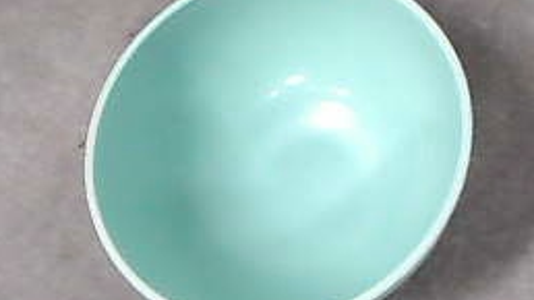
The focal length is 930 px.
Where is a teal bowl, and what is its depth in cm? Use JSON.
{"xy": [276, 147], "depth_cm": 33.8}
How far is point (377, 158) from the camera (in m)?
0.324
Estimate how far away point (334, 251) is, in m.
0.317
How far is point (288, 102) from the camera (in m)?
0.338
